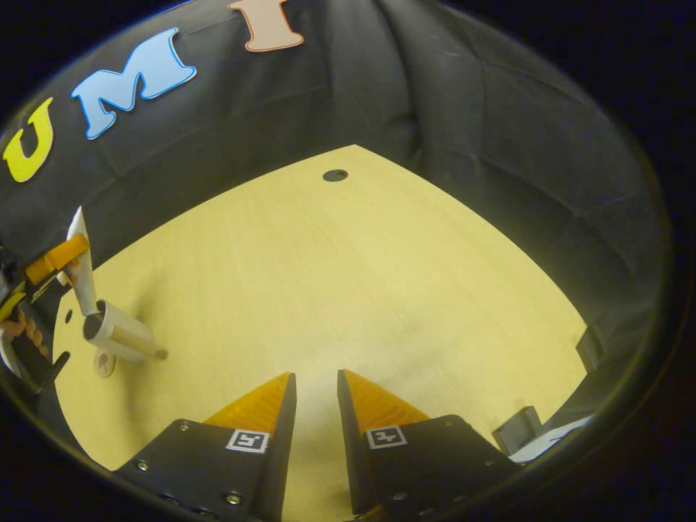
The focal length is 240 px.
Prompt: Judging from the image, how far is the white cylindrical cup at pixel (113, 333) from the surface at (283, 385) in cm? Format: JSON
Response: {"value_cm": 24.5}

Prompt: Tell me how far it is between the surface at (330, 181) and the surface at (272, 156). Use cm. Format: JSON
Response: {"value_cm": 22.0}

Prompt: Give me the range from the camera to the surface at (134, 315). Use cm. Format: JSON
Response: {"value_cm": 28.9}

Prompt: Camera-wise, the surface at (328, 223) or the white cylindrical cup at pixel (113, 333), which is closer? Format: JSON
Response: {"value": "white cylindrical cup at pixel (113, 333)"}

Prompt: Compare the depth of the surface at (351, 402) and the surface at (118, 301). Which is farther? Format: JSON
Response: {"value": "surface at (118, 301)"}

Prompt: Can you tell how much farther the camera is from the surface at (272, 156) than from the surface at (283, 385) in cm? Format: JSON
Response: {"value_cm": 44.6}

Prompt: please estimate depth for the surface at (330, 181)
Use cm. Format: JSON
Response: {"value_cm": 48.3}

